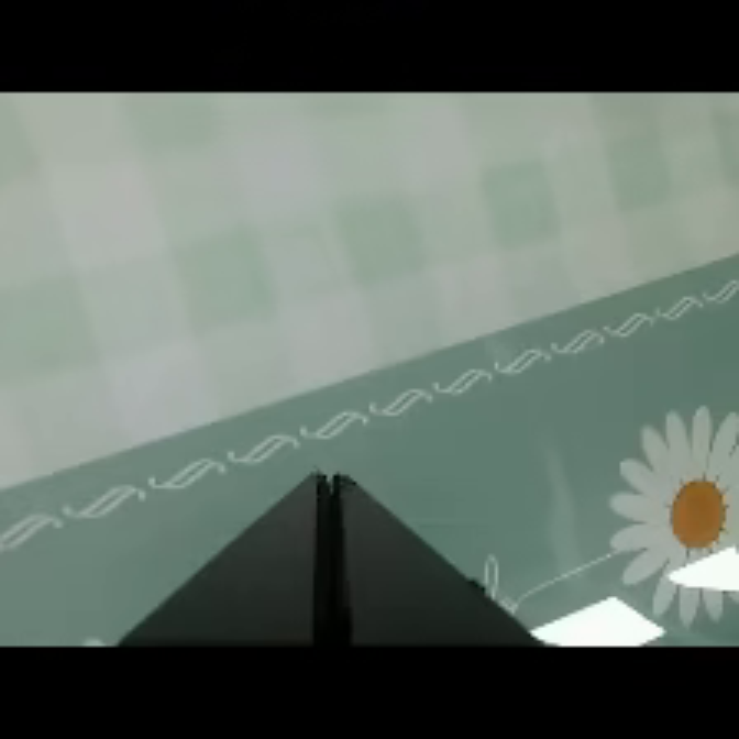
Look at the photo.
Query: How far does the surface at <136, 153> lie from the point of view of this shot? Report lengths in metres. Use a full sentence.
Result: From where the picture was taken, the surface at <136, 153> is about 0.331 metres away.
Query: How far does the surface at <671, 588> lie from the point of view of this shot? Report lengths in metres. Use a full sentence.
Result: From where the picture was taken, the surface at <671, 588> is about 0.419 metres away.
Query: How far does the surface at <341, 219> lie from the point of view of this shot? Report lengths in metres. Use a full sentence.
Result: From where the picture was taken, the surface at <341, 219> is about 0.361 metres away.
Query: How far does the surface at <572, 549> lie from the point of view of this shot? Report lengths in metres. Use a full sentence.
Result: From where the picture was taken, the surface at <572, 549> is about 0.397 metres away.
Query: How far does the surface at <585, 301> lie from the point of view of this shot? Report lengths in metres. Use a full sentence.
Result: From where the picture was taken, the surface at <585, 301> is about 0.406 metres away.
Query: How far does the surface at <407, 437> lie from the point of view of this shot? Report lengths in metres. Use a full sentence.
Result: From where the picture was taken, the surface at <407, 437> is about 0.368 metres away.
